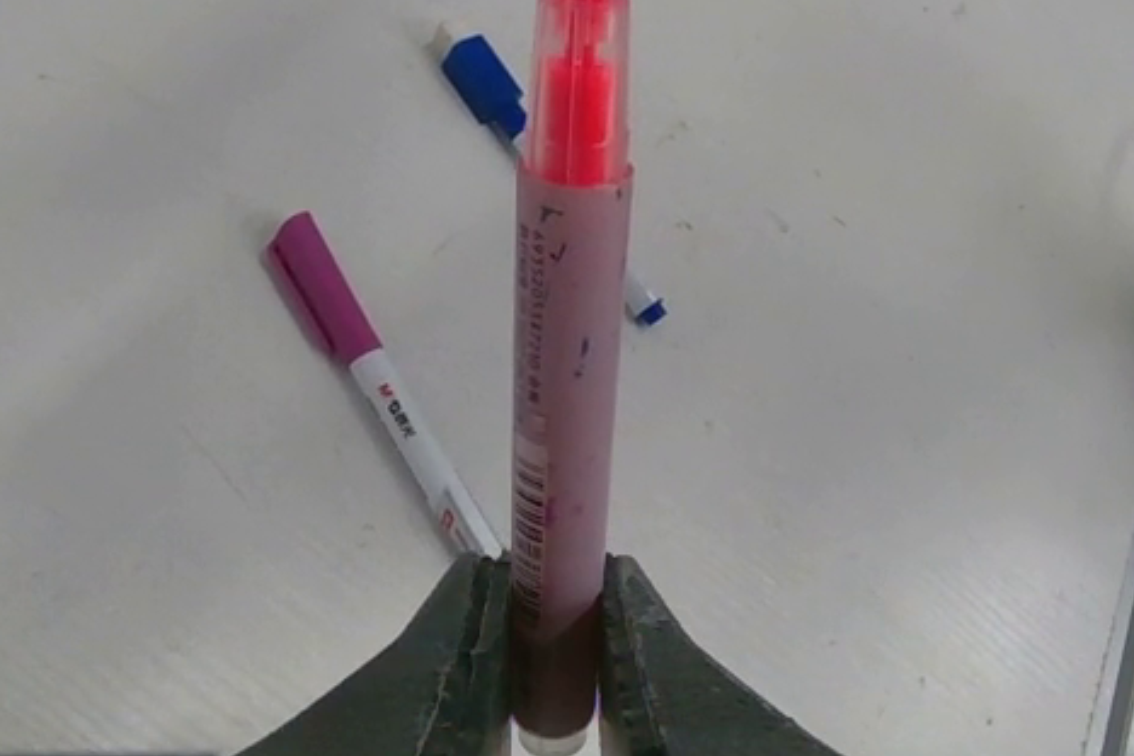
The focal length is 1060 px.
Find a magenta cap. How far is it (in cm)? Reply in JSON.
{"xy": [301, 258], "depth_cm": 26.7}
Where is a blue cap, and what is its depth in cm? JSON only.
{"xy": [473, 66], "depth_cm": 31.6}
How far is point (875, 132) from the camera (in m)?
0.42
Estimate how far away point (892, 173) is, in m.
0.41
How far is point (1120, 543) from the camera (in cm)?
39.8
